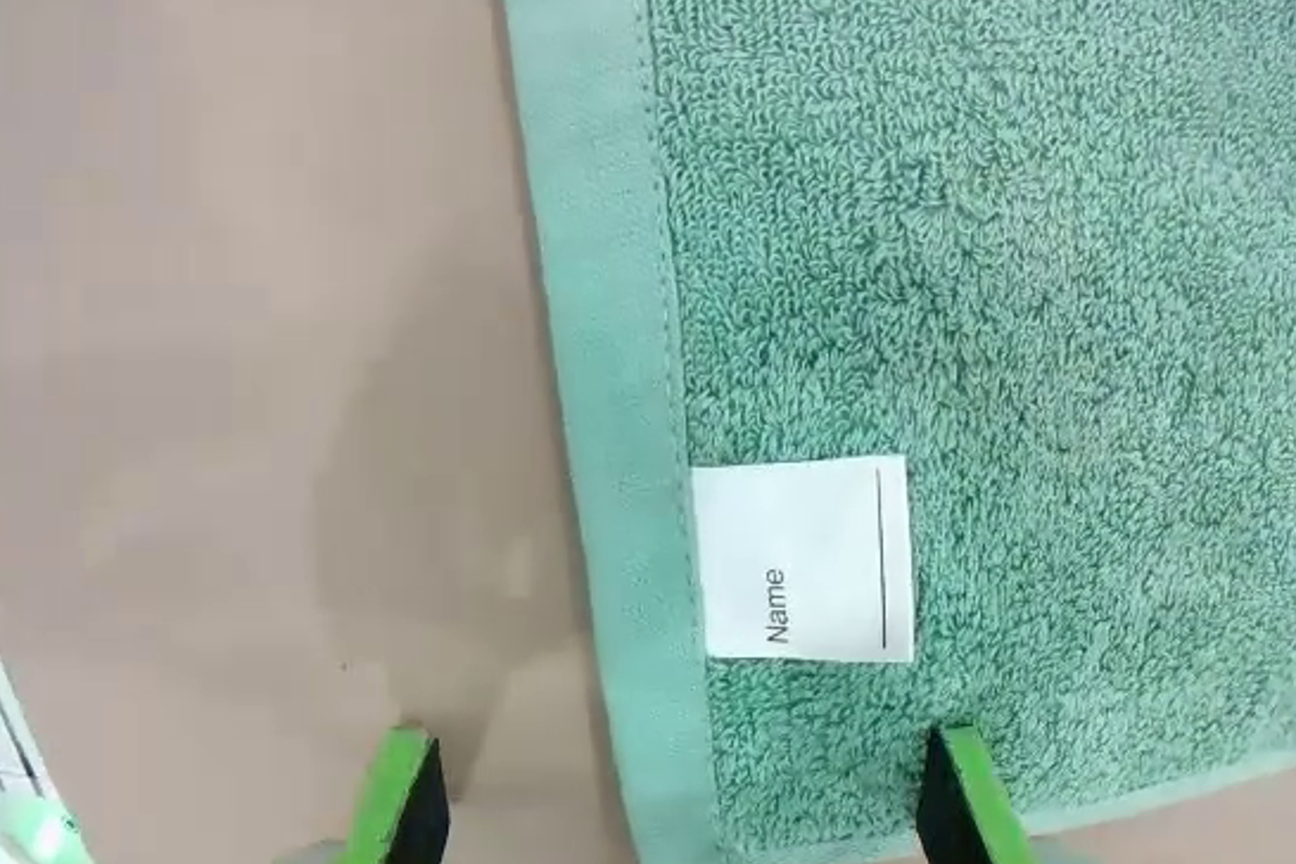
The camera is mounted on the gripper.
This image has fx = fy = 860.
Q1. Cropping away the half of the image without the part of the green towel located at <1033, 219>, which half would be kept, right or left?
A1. right

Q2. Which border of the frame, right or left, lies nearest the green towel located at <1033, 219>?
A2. right

